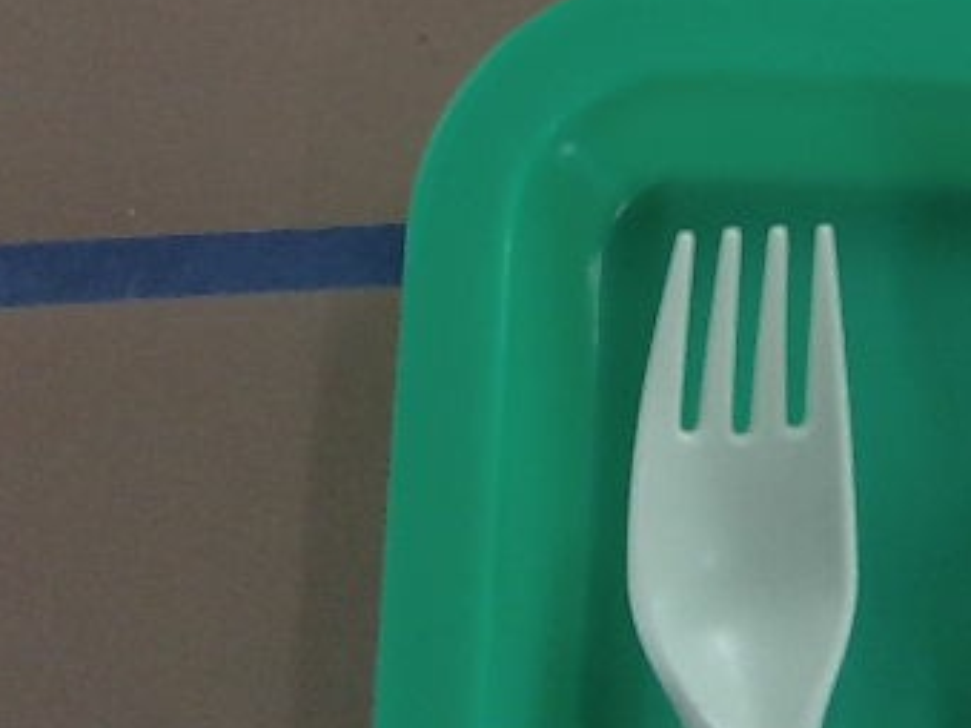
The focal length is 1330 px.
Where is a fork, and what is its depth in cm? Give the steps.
Position in the image: (740, 514)
Opposite edges: (628, 548), (854, 548)
Apparent span = 854 - 628 = 226 px
True span ≈ 2.8 cm
Distance = focal length × true span / apparent span = 1330 × 2.8 / 226 = 16.5 cm
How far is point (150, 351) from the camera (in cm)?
21.0
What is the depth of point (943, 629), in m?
0.20
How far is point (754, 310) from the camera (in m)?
0.19
